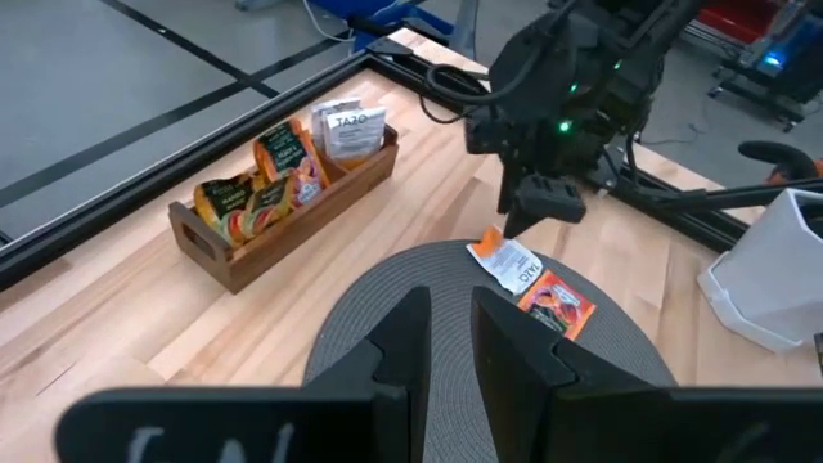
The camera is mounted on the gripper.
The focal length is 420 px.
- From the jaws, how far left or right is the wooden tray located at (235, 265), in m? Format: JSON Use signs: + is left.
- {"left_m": 0.164}
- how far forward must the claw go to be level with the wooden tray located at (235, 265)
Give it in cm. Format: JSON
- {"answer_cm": 22.8}
